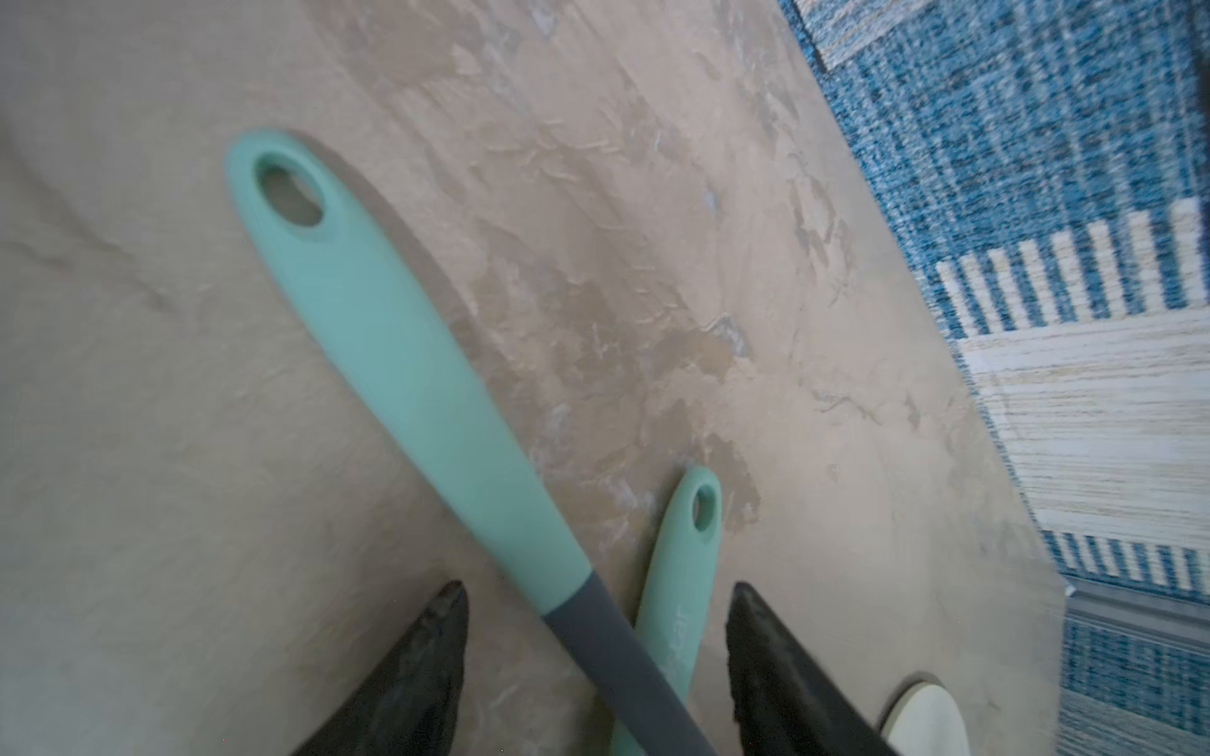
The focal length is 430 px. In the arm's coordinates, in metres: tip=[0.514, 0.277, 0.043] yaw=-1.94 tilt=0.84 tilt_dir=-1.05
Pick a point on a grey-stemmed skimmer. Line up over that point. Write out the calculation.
Grey-stemmed skimmer: pixel (406, 366)
Going straight down, the gripper lands at: (600, 616)
Error right in the image ≈ -0.042 m
Error up in the image ≈ 0.050 m
Image right, in the arm's axes = (cos(yaw), sin(yaw)) = (cos(-1.94), sin(-1.94)) = (-0.361, -0.933)
Image up, in the arm's axes = (-sin(yaw), cos(yaw)) = (0.933, -0.361)
Move = error right × image right + error up × image up = -0.042 × (-0.361, -0.933) + 0.050 × (0.933, -0.361) = (0.062, 0.021) m
New position = tip + move = (0.514, 0.277) + (0.062, 0.021) = (0.576, 0.298) m
Length of the move = √(0.062² + 0.021²) = 0.065 m
Lined up before moving (within 0.02 m)? 0.065 ≥ 0.02, so no
